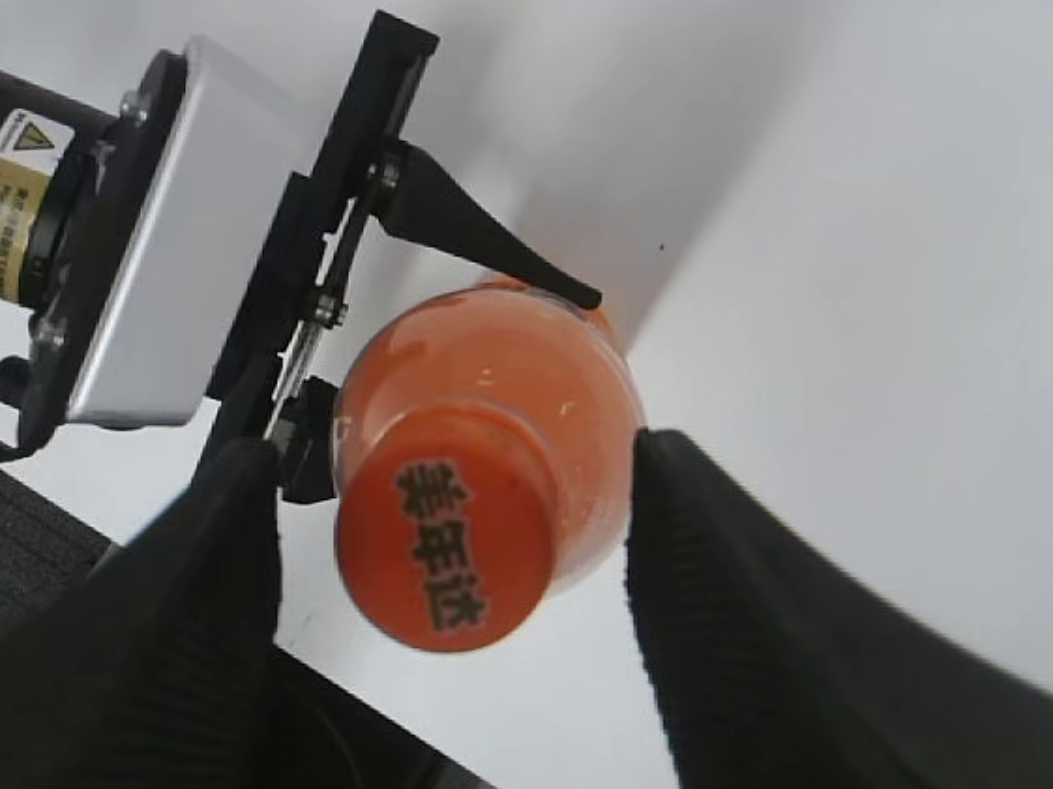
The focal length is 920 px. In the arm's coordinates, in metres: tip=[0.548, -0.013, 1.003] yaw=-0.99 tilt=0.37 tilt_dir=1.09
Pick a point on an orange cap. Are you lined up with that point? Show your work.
Orange cap: at (446, 525)
Spot straight below the gripper: (456, 504)
Error right in the picture ≈ -0.002 m
Error up in the picture ≈ -0.003 m
Picture right, in the arm's axes = (cos(yaw), sin(yaw)) = (cos(-0.99), sin(-0.99)) = (0.549, -0.836)
Picture up, in the arm's axes = (-sin(yaw), cos(yaw)) = (0.836, 0.549)
Move = error right × picture right + error up × picture up = -0.002 × (0.549, -0.836) + (-0.003) × (0.836, 0.549) = (-0.004, 0.000) m
Target = tip + move = (0.548, -0.013) + (-0.004, 0.000) = (0.544, -0.013) m
Distance to move = √((-0.004)² + 0.000²) = 0.004 m
Lined up (within 0.02 m)? 0.004 < 0.02, so yes
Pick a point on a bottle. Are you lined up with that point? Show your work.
Bottle: at (484, 430)
Spot straight below the gripper: (456, 504)
Error right in the picture ≈ 0.002 m
Error up in the picture ≈ 0.009 m
Picture right, in the arm's axes = (cos(yaw), sin(yaw)) = (cos(-0.99), sin(-0.99)) = (0.549, -0.836)
Picture up, in the arm's axes = (-sin(yaw), cos(yaw)) = (0.836, 0.549)
Move = error right × picture right + error up × picture up = 0.002 × (0.549, -0.836) + 0.009 × (0.836, 0.549) = (0.009, 0.003) m
Target = tip + move = (0.548, -0.013) + (0.009, 0.003) = (0.557, -0.010) m
Distance to move = √(0.009² + 0.003²) = 0.009 m
Lined up (within 0.02 m)? 0.009 < 0.02, so yes
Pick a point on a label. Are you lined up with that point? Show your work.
Label: at (30, 145)
Spot straight below the gripper: (456, 504)
Error right in the picture ≈ -0.122 m
Error up in the picture ≈ 0.055 m
Picture right, in the arm's axes = (cos(yaw), sin(yaw)) = (cos(-0.99), sin(-0.99)) = (0.549, -0.836)
Picture up, in the arm's axes = (-sin(yaw), cos(yaw)) = (0.836, 0.549)
Move = error right × picture right + error up × picture up = -0.122 × (0.549, -0.836) + 0.055 × (0.836, 0.549) = (-0.021, 0.132) m
Target = tip + move = (0.548, -0.013) + (-0.021, 0.132) = (0.527, 0.119) m
Distance to move = √((-0.021)² + 0.132²) = 0.134 m
Lined up (within 0.02 m)? 0.134 ≥ 0.02, so no
